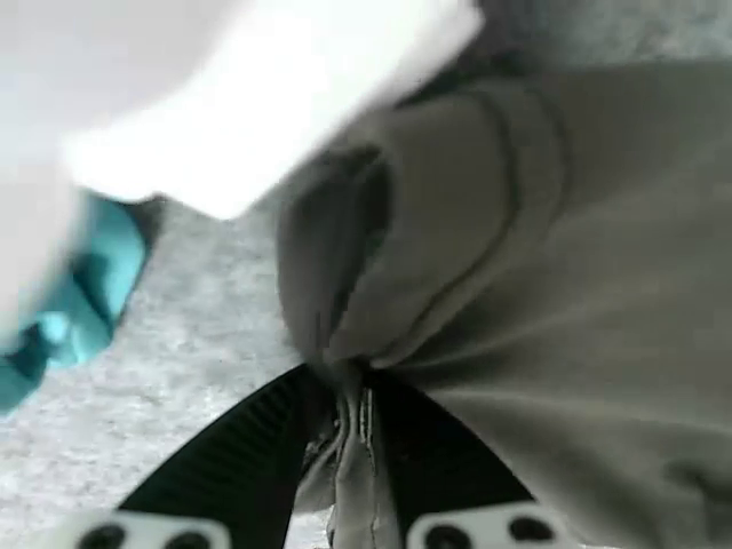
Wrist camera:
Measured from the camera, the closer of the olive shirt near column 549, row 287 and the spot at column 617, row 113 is the spot at column 617, row 113.
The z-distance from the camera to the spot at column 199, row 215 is 3.0 in.
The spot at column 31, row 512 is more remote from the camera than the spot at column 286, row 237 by 3.9 in.
